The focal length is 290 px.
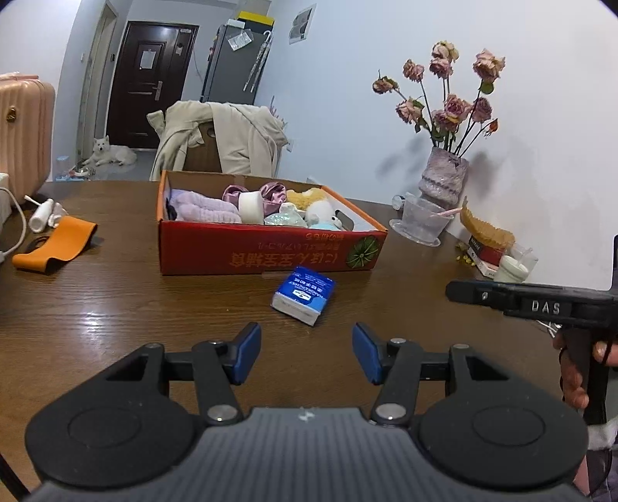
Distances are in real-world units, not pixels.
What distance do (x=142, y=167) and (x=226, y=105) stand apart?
8.649 ft

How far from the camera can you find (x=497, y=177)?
69.1 cm

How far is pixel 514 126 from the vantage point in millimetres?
613

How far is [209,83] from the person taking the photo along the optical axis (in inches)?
94.63

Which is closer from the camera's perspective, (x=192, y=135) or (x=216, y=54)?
(x=192, y=135)

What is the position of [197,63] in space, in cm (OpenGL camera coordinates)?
(-168.6, 297.0, -345.6)

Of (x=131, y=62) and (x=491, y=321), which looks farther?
(x=131, y=62)

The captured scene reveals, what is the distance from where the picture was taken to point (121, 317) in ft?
0.78

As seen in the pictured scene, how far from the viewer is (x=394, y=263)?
51.9 cm

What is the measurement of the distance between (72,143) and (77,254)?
3093 millimetres

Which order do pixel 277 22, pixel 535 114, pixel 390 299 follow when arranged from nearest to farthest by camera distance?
1. pixel 390 299
2. pixel 535 114
3. pixel 277 22

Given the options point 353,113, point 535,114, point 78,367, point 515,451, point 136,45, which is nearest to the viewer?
point 515,451

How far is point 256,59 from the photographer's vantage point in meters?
2.42

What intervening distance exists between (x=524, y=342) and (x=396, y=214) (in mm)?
551

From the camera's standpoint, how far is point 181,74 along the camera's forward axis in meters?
3.44

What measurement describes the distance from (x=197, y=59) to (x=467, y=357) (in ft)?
15.89

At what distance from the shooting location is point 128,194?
19.18 inches

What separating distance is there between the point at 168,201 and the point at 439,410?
0.45 meters

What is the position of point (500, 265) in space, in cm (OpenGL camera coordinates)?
(42.3, -1.8, -53.3)

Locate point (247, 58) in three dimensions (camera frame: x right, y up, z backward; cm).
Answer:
(-61.3, 202.5, -238.7)

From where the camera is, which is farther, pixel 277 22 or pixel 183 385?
pixel 277 22

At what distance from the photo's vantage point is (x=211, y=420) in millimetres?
56

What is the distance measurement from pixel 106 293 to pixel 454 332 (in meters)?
0.45
